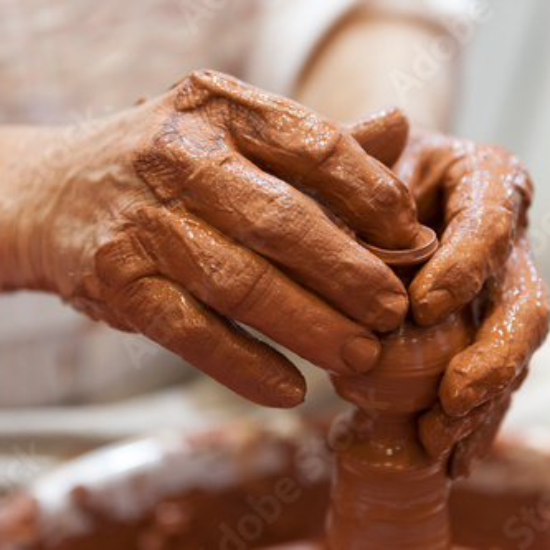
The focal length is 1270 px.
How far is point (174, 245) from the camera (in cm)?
51.8
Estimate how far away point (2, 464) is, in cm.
81.6
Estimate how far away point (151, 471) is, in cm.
73.9
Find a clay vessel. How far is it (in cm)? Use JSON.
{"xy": [390, 431], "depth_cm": 56.7}
